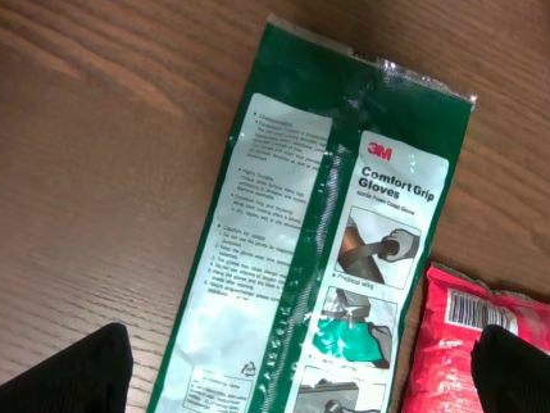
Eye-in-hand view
[request] Check whether the distance from the camera to the spot at pixel <398, 112> is below 0.41 m.
[reply] Yep
[request] Which lies at a shorter distance from the camera: the spot at pixel <389, 105> or the spot at pixel <532, 372>? Use a full sentence.
[reply] Checking the spot at pixel <389, 105> against the spot at pixel <532, 372>, the one with less depth is the spot at pixel <532, 372>.
[request] What is the distance between the camera and the spot at pixel <217, 87>? Use a full sentence.
[reply] The camera sees the spot at pixel <217, 87> at a depth of 0.251 m.
[request] Any idea how far the spot at pixel <532, 372> is from the spot at pixel <522, 163>? Use a full sentence.
[reply] Measured in 3D, the distance from the spot at pixel <532, 372> to the spot at pixel <522, 163> is 0.247 m.
[request] Is the spot at pixel <266, 240> set back farther from the camera than the spot at pixel <522, 163>?
[reply] Nope
[request] How far is the spot at pixel <535, 176> from where the picture was taken? Use a full sentence.
[reply] The picture puts the spot at pixel <535, 176> at a depth of 0.275 m.
[request] If you measured straight from the spot at pixel <266, 240> to the spot at pixel <217, 87> with a ruler, what would you get? Use a full sentence.
[reply] From the spot at pixel <266, 240> to the spot at pixel <217, 87> it is 0.096 m.
[request] Not the pixel distance, the real one: how far is the spot at pixel <535, 176> from the spot at pixel <389, 105>? Use a full sentence.
[reply] The spot at pixel <535, 176> and the spot at pixel <389, 105> sit about 0.120 m from each other.
